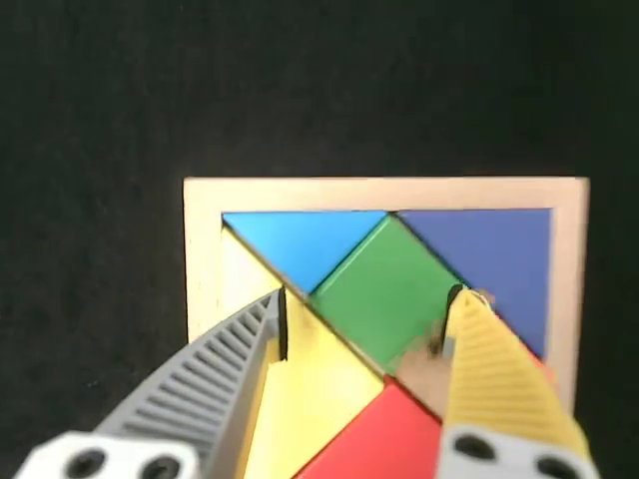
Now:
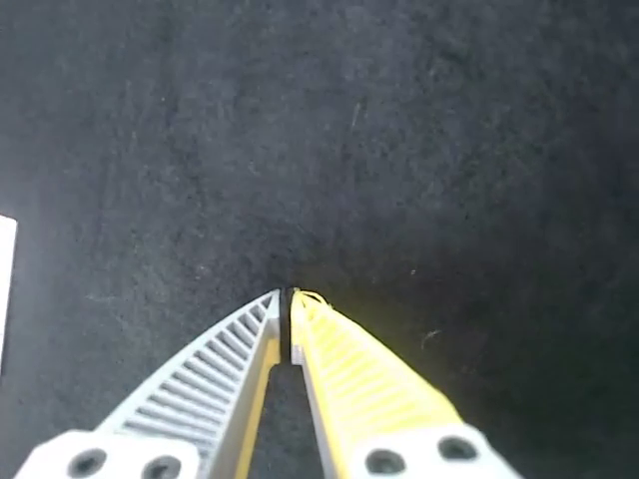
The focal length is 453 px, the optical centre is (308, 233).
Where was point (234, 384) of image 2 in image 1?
on the gripper
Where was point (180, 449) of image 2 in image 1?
on the gripper
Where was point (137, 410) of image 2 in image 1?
on the gripper
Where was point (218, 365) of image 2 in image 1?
on the gripper
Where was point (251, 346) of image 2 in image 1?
on the gripper
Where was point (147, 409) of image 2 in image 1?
on the gripper
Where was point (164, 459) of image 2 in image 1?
on the gripper
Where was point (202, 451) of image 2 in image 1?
on the gripper
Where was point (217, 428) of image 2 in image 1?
on the gripper
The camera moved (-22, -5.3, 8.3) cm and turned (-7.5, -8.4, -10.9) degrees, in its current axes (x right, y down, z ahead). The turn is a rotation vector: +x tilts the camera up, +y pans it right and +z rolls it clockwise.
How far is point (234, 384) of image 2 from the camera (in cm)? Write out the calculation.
In image 1: it moves with the camera, so can't triangulate
Depth: about 9.3 cm
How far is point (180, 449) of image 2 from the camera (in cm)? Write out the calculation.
In image 1: it moves with the camera, so can't triangulate
Depth: about 7.3 cm
